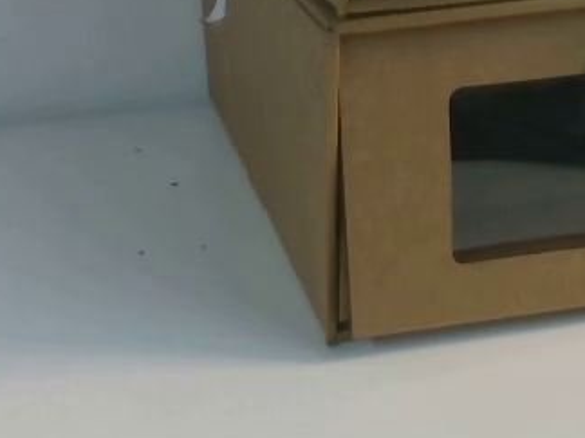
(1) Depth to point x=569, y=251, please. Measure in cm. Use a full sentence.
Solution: Point x=569, y=251 lies at roughly 43.3 centimeters from the camera.
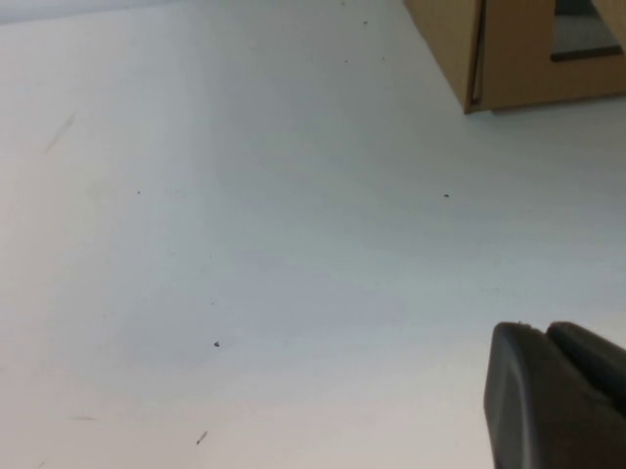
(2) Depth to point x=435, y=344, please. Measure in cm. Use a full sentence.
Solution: Point x=435, y=344 lies at roughly 30.3 centimeters from the camera.
